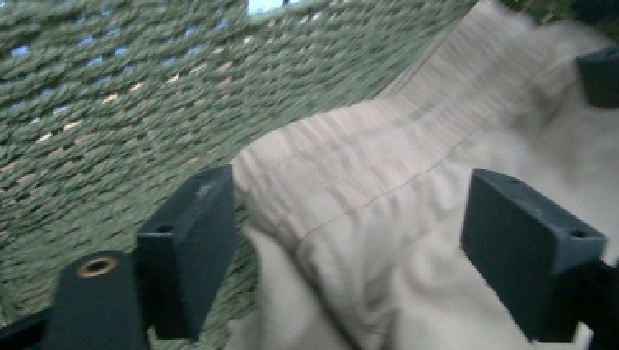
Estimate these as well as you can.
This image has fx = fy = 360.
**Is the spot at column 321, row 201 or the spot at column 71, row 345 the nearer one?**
The spot at column 71, row 345.

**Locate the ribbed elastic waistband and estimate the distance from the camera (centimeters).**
column 356, row 160, 15 centimetres

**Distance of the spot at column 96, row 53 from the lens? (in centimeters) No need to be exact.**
13 centimetres.

